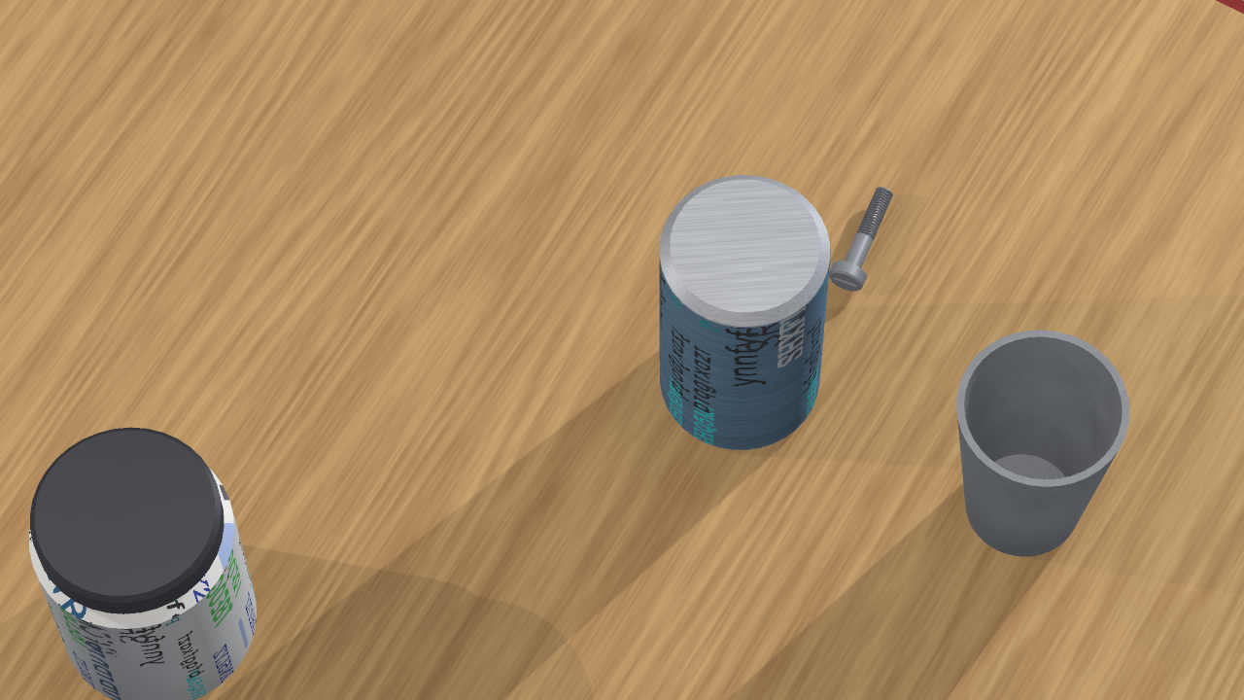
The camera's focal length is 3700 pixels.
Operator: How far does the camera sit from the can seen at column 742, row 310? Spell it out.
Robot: one hundred forty-one centimetres
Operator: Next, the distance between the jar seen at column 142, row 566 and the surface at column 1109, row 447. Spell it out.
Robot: thirty-seven centimetres
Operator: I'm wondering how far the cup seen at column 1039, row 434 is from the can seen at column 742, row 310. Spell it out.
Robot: sixteen centimetres
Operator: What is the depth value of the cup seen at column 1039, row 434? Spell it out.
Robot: one hundred fifty centimetres
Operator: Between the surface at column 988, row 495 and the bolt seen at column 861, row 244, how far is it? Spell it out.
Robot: fifteen centimetres
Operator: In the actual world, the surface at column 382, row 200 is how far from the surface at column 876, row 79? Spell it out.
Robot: twenty-two centimetres
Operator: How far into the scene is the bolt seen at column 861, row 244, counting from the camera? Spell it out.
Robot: one hundred fifty-five centimetres
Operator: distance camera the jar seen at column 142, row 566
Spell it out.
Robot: one hundred thirty-eight centimetres
